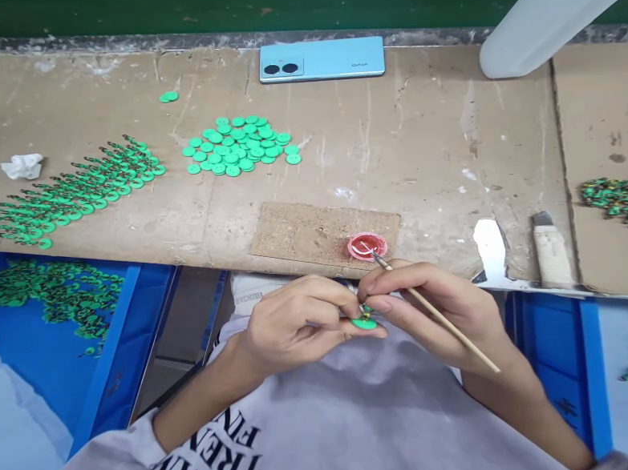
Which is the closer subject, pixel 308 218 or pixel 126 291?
pixel 308 218

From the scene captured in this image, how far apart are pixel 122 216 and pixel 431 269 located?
0.350 m

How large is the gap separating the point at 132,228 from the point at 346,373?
1.145 feet

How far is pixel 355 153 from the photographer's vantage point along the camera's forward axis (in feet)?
1.029

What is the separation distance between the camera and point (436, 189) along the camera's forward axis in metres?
0.309

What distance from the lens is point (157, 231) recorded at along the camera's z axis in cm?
29.9

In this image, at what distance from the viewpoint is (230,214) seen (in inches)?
11.85

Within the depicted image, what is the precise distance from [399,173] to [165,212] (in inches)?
11.58

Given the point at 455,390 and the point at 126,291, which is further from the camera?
the point at 126,291

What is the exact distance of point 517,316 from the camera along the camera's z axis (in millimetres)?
522

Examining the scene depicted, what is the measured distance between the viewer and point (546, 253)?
0.292 m

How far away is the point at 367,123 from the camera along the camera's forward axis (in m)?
0.319

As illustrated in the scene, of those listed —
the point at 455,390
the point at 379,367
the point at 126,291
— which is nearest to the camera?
the point at 455,390

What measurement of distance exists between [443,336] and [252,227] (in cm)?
22.1

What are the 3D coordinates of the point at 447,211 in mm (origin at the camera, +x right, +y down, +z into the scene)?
(150, -37, 307)

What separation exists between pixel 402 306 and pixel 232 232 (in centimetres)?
20.8

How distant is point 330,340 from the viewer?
7.59 inches

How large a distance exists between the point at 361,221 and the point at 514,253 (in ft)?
0.555

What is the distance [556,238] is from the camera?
11.66 inches

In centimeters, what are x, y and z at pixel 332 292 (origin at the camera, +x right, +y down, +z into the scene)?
(1.1, 5.2, 17.8)

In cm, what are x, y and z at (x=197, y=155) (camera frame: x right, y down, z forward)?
(-15.0, -13.6, 30.6)

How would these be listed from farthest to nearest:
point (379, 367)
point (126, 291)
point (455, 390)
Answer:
point (126, 291) > point (379, 367) > point (455, 390)
